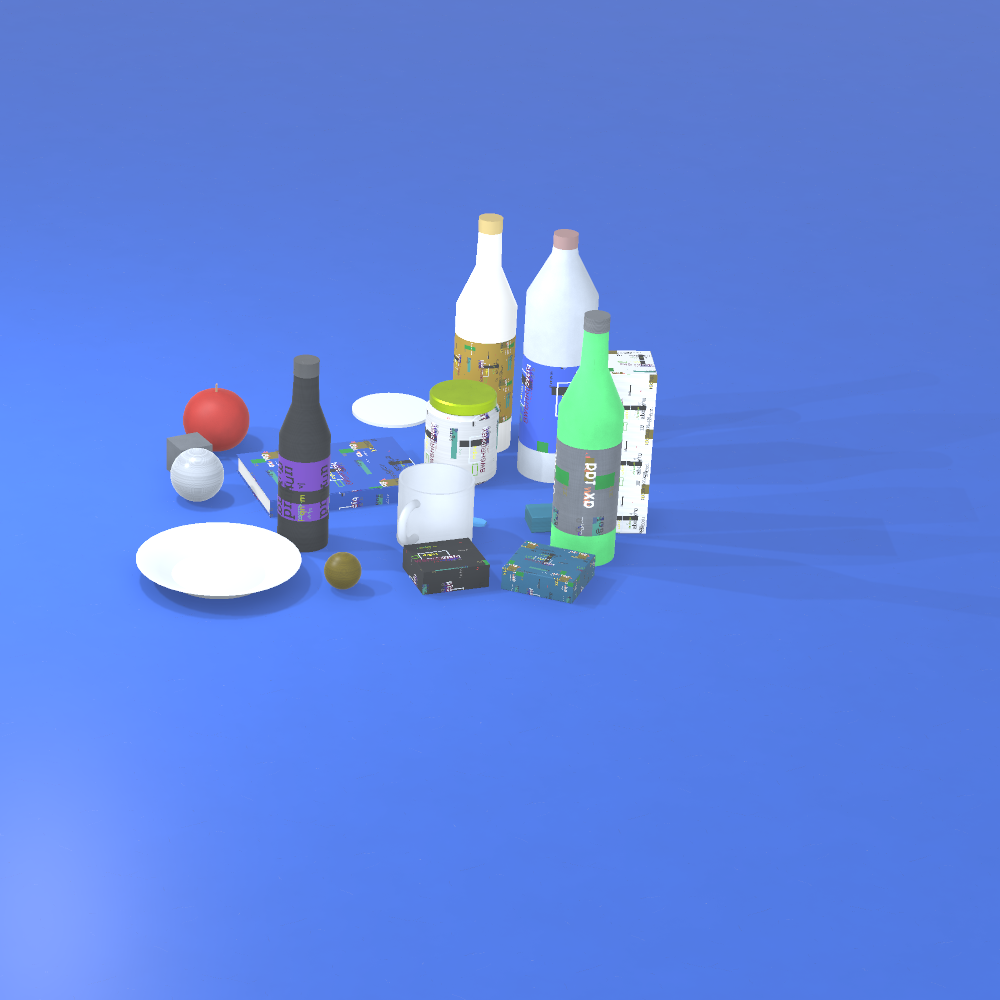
[request] Roughly how far is the bottle @ x=551, y=351 from the jar @ x=463, y=427 in the actual scene? Tell me briefly.
[reply] Measured point to point, the bottle @ x=551, y=351 and the jar @ x=463, y=427 are 0.14 meters apart.
[request] In this picture, how far from the camera is the jar @ x=463, y=427? Tell me briefly.
[reply] The jar @ x=463, y=427 is at a depth of 3.75 meters.
[request] depth of the box @ x=446, y=566
Tell me briefly.
[reply] In this image, the depth of the box @ x=446, y=566 is roughly 3.52 meters.
[request] What distance separates the ball @ x=197, y=474 from the box @ x=446, y=566? Tell me briefly.
[reply] From the ball @ x=197, y=474 to the box @ x=446, y=566 it is 0.35 meters.
[request] Estimate how far the spot at x=300, y=681 lies from the spot at x=252, y=653 in the physical scene. Tell me briefly.
[reply] Taking depth into account, the spot at x=252, y=653 and the spot at x=300, y=681 are 0.08 meters apart.
[request] Estimate the camera's range to the ball @ x=197, y=474. Tell me briefly.
[reply] From the lens, the ball @ x=197, y=474 is about 3.68 meters away.
[request] Give me the depth of the spot at x=9, y=762. Tell me briefly.
[reply] Seen from the camera, the spot at x=9, y=762 lies at a depth of 3.14 meters.
[request] Need depth of the spot at x=371, y=496 from the camera. Tell me briefly.
[reply] Looking through the camera, the spot at x=371, y=496 is about 3.72 meters away.
